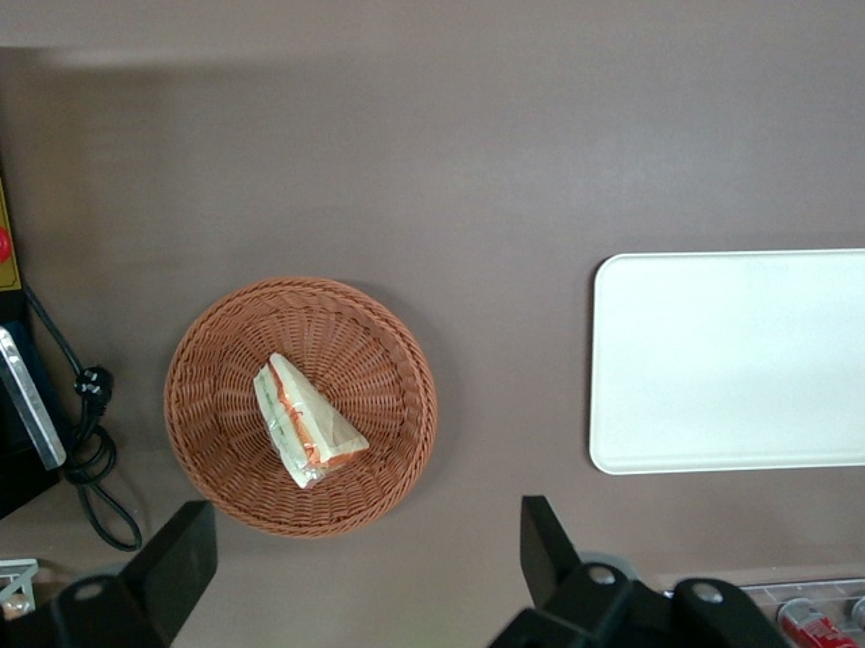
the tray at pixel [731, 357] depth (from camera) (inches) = 24.4
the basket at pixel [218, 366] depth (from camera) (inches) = 23.3
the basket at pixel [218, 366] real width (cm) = 29.3
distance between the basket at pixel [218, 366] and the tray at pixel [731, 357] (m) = 0.599
